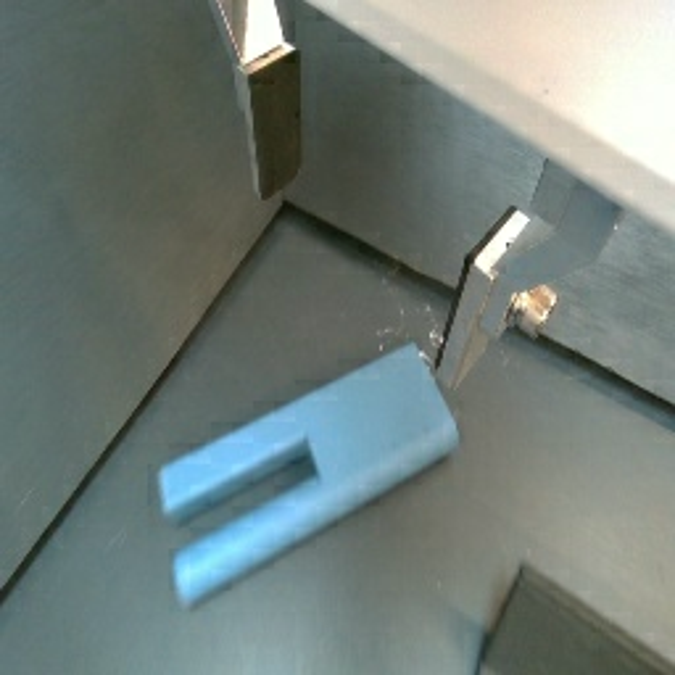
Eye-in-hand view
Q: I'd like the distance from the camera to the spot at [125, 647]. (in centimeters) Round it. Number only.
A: 19
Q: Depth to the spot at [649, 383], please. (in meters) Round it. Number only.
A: 0.24
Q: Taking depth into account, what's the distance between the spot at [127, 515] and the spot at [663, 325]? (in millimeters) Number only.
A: 310
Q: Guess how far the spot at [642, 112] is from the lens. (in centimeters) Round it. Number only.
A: 6
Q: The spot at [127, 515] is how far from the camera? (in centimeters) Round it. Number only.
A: 22
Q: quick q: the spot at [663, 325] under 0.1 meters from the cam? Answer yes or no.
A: No
